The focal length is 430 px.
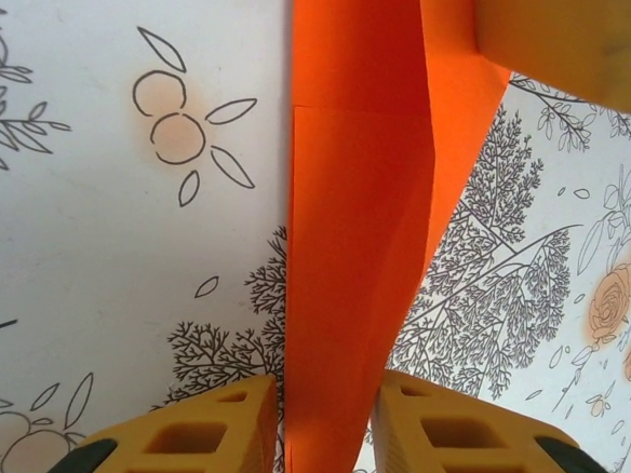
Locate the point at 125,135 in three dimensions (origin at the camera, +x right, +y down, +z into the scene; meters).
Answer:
(-0.032, -0.017, 0.072)

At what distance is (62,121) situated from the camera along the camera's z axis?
6.7 cm

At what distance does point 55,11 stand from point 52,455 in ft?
0.25

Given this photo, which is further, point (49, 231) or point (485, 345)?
point (485, 345)

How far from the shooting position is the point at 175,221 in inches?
3.10

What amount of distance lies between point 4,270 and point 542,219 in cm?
13.6

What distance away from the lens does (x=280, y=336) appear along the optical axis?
0.307 ft

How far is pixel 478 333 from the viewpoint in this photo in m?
0.12

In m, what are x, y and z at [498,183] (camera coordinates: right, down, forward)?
(0.051, -0.015, 0.118)

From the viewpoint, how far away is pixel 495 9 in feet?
0.24

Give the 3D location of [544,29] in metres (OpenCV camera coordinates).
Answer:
(0.033, -0.030, 0.061)

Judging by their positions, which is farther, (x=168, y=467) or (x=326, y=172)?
(x=326, y=172)

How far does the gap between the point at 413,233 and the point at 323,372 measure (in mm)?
35

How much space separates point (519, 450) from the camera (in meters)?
0.06

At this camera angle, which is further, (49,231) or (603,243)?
(603,243)

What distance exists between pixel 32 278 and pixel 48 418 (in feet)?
0.08

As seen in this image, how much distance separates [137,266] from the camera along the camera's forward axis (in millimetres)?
77

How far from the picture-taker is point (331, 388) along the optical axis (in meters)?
0.09

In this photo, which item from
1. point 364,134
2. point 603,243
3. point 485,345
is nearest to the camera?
point 364,134

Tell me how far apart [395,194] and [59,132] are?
2.40 inches

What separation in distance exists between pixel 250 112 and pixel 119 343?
50 millimetres

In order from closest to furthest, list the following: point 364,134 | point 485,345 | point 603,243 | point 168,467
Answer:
point 168,467 → point 364,134 → point 485,345 → point 603,243

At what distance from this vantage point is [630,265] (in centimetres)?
16.1
